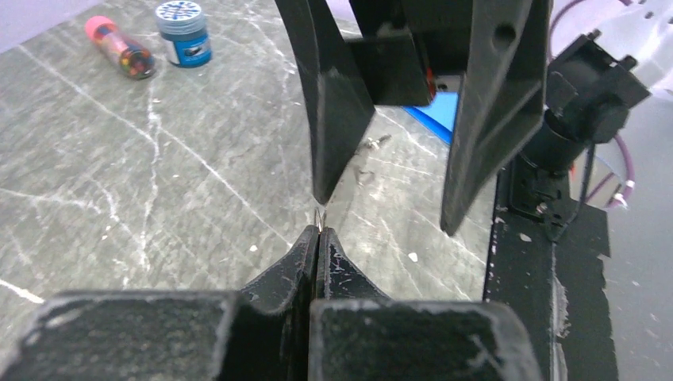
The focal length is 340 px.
In the real scene, the point at column 136, row 140 and the point at column 554, row 67 are separated by 47.5 cm, point to point.
The point at column 136, row 140 sits 41.1 cm from the camera.
From the lens, the point at column 554, row 67 is about 35.0 cm away.
The distance from the camera to the point at column 21, row 152 is 38.5 cm.
Between the point at column 205, row 21 and the point at column 428, row 259, the lens is nearest to the point at column 428, row 259.
Between the point at column 145, row 225 and the point at column 464, row 146, the one lying at greater depth is the point at column 145, row 225.
Going straight from the point at column 145, row 225 to the point at column 428, row 259 covers 28.7 cm.
